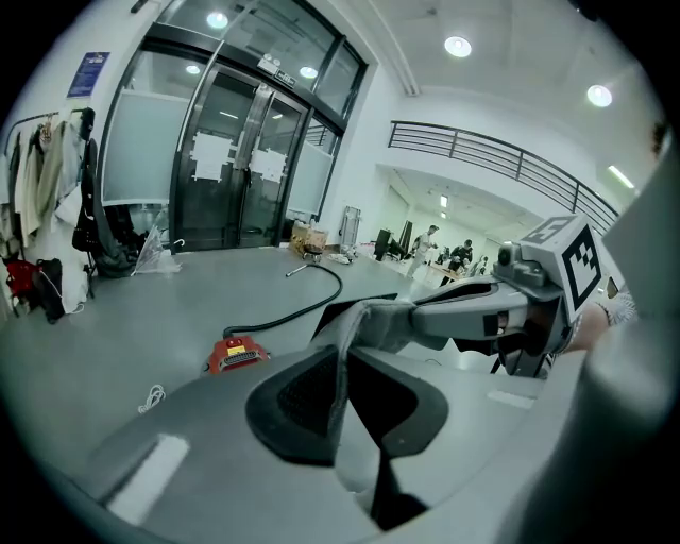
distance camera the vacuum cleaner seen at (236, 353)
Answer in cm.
roughly 46.7 centimetres

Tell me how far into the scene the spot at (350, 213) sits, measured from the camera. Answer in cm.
roughly 357.5 centimetres

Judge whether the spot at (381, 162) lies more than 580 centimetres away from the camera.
no

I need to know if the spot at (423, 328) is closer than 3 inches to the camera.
no

